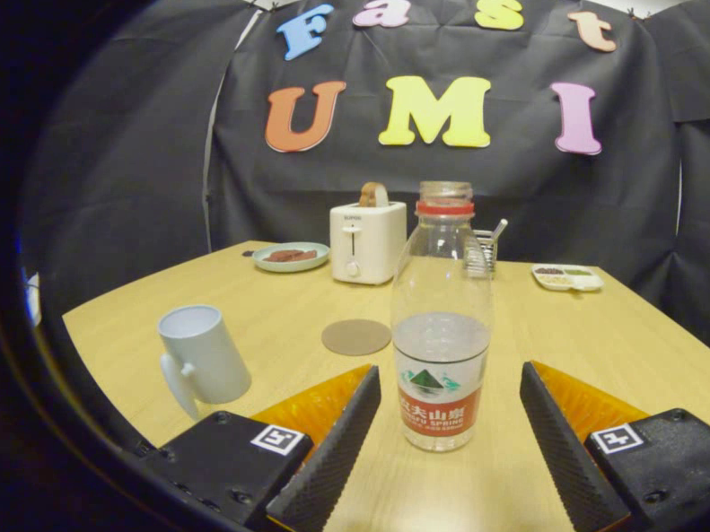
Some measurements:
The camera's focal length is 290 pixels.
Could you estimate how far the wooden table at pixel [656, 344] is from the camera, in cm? 23.3 cm
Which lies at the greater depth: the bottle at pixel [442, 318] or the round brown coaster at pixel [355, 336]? the round brown coaster
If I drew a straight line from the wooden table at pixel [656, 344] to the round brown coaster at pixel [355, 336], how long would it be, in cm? 44.1 cm
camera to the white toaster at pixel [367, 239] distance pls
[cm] 55.6 cm
